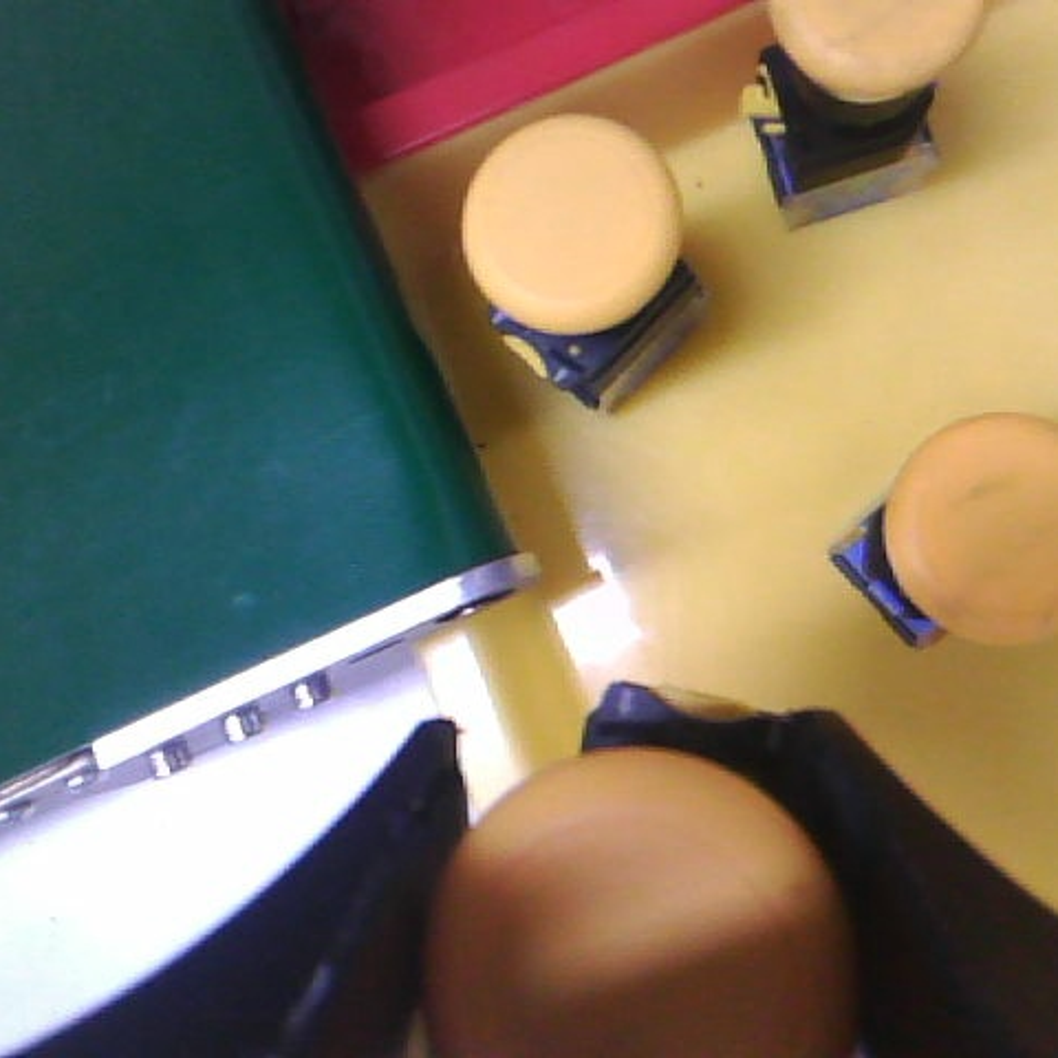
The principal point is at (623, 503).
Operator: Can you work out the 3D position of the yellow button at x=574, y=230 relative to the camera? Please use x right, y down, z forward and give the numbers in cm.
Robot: -0.8, -4.7, 18.6
